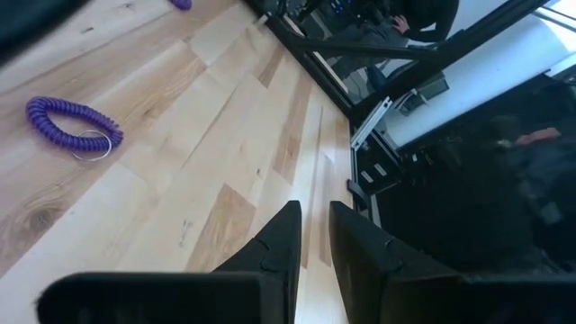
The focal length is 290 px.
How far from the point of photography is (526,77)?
2.619m

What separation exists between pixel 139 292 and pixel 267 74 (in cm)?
51.0

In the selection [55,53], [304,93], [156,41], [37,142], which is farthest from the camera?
[304,93]

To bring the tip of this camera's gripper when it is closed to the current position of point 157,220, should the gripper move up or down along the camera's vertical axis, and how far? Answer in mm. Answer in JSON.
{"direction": "down", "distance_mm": 25}

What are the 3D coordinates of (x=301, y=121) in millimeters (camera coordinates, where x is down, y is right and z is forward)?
(-79, 22, 528)

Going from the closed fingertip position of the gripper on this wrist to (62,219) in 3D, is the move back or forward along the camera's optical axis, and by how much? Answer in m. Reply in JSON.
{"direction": "forward", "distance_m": 0.074}

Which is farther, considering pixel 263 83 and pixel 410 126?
pixel 410 126

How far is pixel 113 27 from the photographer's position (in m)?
0.294

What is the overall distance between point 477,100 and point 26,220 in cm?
328.3

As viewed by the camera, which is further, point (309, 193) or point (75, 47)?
point (309, 193)

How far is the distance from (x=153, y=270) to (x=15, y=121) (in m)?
0.135

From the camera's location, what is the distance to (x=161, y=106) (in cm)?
29.2

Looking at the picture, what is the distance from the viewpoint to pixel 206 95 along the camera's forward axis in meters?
0.356

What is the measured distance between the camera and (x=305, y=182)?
43.3cm

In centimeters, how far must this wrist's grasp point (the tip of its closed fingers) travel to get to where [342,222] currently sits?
2.4

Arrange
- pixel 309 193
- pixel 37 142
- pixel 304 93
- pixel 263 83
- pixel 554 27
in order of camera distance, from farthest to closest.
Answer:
1. pixel 554 27
2. pixel 304 93
3. pixel 263 83
4. pixel 309 193
5. pixel 37 142

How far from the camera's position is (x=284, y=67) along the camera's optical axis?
0.594 meters

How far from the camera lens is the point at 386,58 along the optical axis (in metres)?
0.639

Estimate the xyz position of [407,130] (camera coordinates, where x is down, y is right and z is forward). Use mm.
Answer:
(-388, 1338, 3316)

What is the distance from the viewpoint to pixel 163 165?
0.260 metres

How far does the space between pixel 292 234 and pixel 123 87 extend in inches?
10.31

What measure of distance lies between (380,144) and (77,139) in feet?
2.259

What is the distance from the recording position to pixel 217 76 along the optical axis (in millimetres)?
394

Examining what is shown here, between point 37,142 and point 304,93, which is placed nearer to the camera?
point 37,142

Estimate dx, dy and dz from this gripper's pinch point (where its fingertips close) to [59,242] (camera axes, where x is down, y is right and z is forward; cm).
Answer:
(2.9, -15.1, 6.7)

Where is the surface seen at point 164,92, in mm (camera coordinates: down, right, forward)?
(-76, -132, 305)

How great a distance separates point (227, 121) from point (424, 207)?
59.1 centimetres
